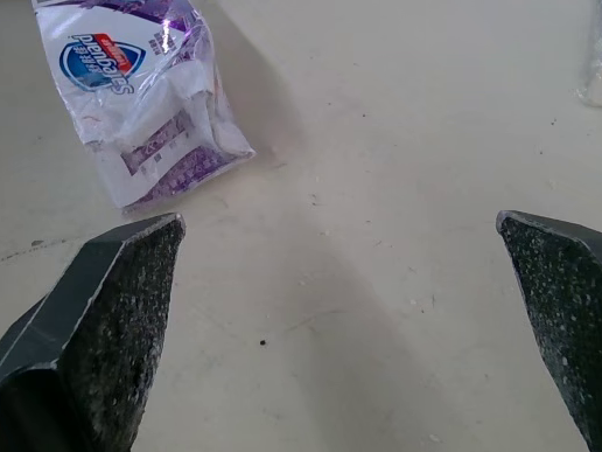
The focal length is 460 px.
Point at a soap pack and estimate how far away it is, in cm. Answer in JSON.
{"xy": [135, 85], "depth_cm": 16.2}
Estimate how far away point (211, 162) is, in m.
0.17
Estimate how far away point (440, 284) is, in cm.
14.4
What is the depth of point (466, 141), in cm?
18.5
